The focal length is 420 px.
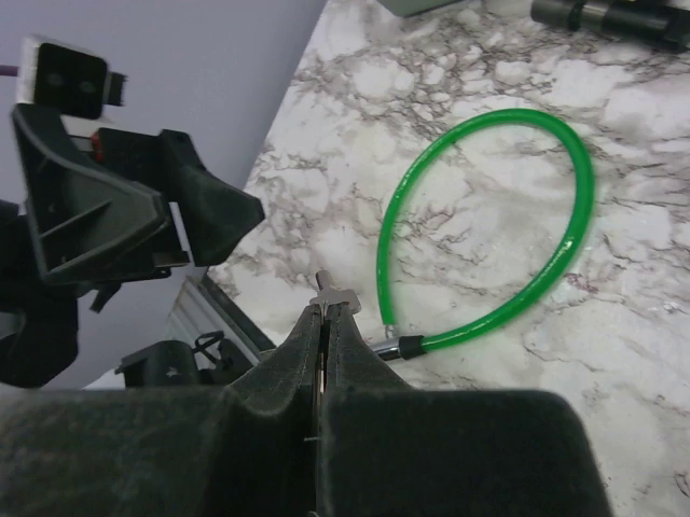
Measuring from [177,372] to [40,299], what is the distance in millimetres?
160

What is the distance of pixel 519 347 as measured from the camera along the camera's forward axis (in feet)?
1.050

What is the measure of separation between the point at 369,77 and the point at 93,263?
0.426 meters

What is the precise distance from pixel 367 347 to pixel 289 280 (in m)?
0.442

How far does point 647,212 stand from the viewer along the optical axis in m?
0.284

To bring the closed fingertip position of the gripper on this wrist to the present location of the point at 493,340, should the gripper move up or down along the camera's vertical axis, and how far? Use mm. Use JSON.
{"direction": "down", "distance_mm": 44}

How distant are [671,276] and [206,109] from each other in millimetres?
627

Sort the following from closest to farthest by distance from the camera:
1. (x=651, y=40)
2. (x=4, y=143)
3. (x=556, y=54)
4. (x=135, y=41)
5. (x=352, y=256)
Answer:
(x=651, y=40), (x=556, y=54), (x=352, y=256), (x=4, y=143), (x=135, y=41)

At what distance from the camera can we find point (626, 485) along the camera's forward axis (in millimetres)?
254

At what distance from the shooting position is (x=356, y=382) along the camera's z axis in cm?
8.1

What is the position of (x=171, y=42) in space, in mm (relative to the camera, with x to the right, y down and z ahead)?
(-251, -312, 594)

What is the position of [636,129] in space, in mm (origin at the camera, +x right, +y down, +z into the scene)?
(208, -95, 302)

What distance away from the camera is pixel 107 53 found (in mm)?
554

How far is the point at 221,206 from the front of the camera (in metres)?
0.246

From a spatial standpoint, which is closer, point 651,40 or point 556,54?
point 651,40

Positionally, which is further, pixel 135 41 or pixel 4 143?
pixel 135 41

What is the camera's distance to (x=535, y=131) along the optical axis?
35.6cm

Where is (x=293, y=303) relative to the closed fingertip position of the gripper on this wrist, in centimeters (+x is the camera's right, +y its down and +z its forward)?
(-6.1, 3.2, 37.2)

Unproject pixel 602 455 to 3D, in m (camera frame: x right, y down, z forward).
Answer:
(0.162, 0.124, 0.267)

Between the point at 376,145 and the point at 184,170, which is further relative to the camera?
the point at 376,145

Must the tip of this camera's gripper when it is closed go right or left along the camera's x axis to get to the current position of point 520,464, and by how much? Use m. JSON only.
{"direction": "right", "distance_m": 0.018}

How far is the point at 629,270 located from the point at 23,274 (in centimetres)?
42.7

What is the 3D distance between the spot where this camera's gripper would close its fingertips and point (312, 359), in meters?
0.054

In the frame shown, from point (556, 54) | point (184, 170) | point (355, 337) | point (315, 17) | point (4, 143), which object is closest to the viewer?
point (355, 337)

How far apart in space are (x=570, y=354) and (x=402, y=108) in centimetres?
31.4

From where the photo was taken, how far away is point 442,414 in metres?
0.032

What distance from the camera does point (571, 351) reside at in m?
0.294
